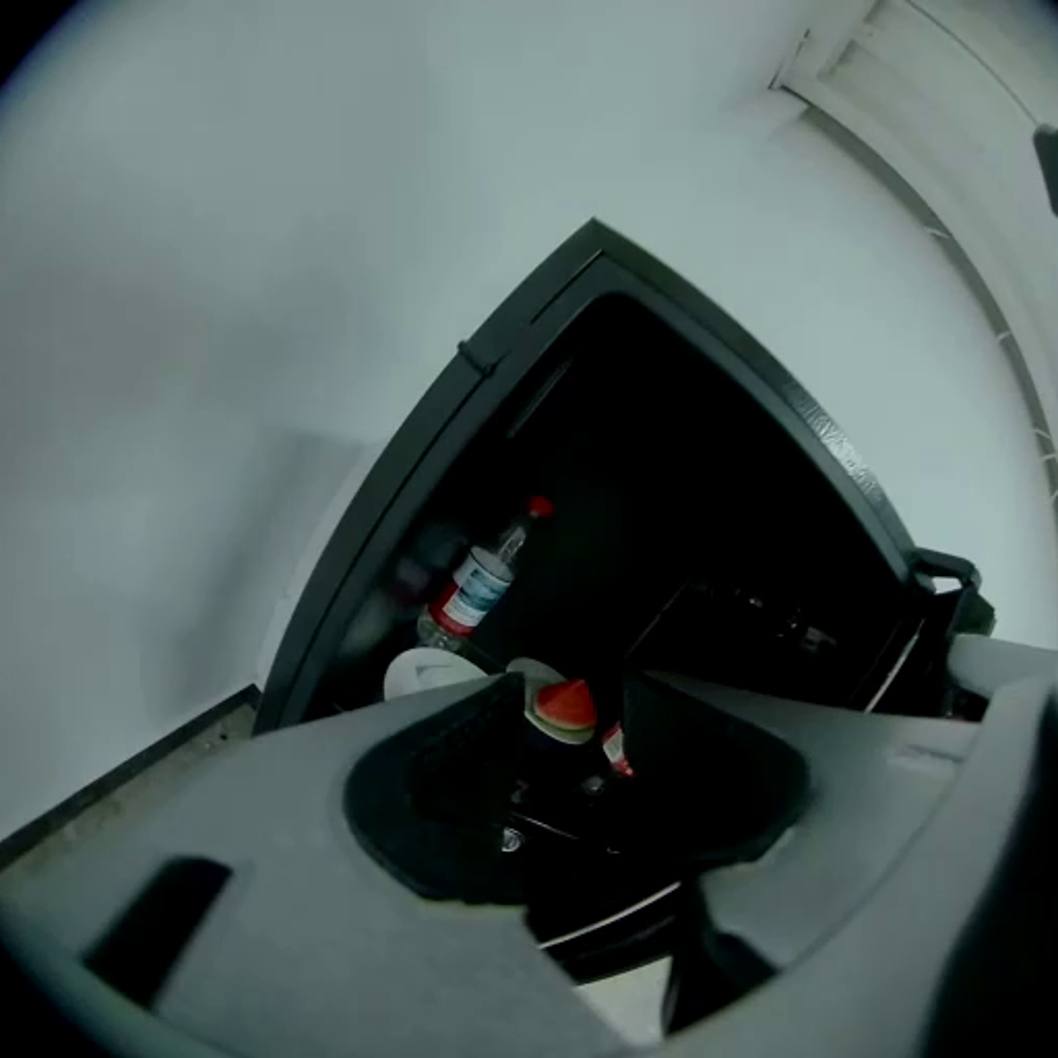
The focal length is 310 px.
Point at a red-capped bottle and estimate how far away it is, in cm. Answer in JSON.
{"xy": [484, 575], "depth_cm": 32.2}
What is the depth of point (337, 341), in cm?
31.1
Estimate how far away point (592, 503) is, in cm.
37.8
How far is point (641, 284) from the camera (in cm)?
13.4
